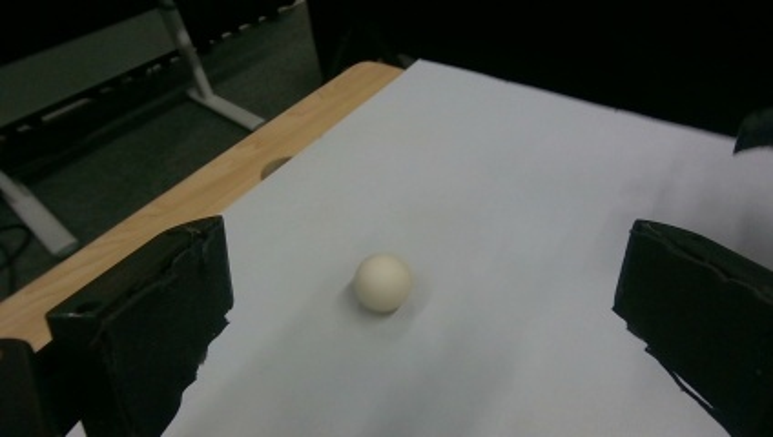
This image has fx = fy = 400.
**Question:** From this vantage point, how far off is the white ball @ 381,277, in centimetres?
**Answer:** 25.8

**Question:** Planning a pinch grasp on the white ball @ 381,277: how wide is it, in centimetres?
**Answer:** 3.8

